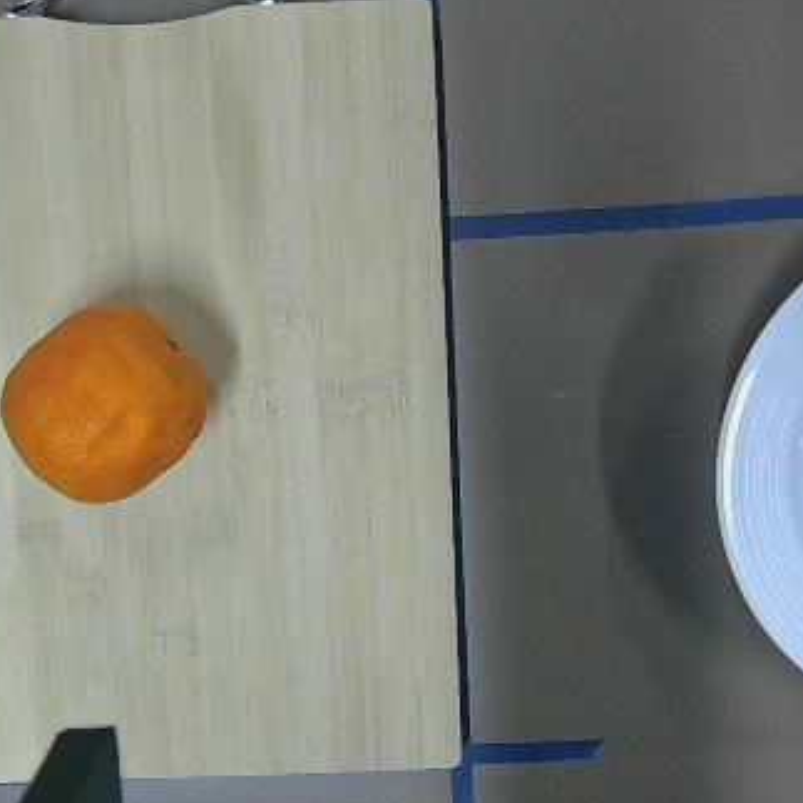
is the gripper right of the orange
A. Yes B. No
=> A
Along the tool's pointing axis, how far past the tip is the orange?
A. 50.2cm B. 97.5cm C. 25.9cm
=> C
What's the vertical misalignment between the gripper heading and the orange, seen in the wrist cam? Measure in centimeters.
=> Up 0.6cm
